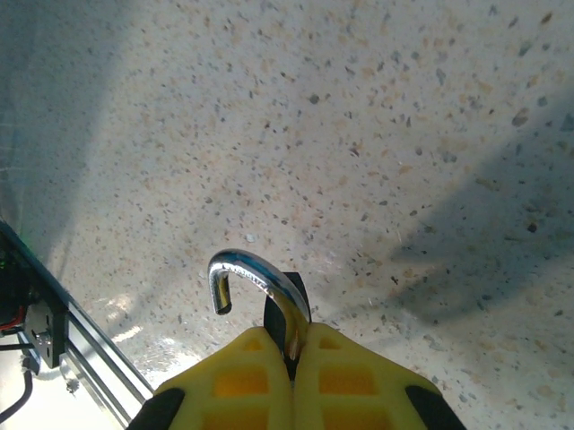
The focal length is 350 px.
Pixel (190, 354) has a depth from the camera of 19.0 centimeters.
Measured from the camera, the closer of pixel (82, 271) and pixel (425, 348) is pixel (425, 348).
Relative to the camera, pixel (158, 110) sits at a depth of 18.1 centimeters.
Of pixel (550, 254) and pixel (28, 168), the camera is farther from pixel (28, 168).
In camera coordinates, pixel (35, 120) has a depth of 29.4 centimeters.
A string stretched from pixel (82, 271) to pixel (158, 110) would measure 16.0 centimeters.
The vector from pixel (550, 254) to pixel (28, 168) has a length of 38.8 centimeters.
